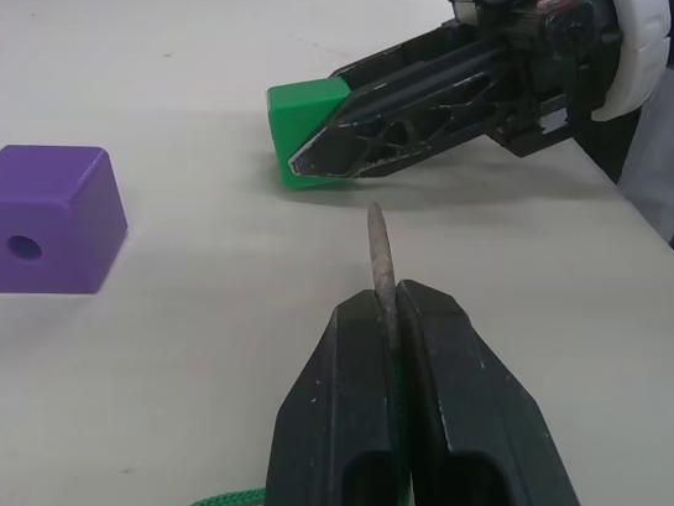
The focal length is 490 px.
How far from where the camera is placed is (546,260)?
0.496ft

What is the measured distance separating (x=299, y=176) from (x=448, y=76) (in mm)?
56

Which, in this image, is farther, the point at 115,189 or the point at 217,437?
the point at 115,189

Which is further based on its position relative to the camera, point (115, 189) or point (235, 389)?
point (115, 189)

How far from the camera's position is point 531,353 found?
121 mm

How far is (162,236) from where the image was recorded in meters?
0.15

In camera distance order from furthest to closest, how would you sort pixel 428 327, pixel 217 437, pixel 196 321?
1. pixel 196 321
2. pixel 217 437
3. pixel 428 327

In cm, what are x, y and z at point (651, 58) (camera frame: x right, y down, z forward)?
(9.2, -5.7, 14.1)

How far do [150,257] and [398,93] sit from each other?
8.9 cm

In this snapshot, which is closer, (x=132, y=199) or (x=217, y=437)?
(x=217, y=437)

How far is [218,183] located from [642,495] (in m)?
0.15

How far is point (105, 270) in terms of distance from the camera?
0.448 ft

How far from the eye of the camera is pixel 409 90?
0.476 ft

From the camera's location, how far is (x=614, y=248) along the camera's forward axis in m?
0.16

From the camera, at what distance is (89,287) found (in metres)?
0.13

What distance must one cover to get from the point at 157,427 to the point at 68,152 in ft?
0.26

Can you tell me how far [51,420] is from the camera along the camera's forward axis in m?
0.10

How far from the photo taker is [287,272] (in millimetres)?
142

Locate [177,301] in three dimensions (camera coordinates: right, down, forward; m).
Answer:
(-0.043, 0.013, 0.132)

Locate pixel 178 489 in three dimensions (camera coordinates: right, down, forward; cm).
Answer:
(-3.0, 4.4, 9.1)

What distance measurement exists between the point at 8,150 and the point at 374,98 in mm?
103

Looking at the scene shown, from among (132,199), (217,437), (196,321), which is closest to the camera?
(217,437)

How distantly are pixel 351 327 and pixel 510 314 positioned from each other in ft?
0.23
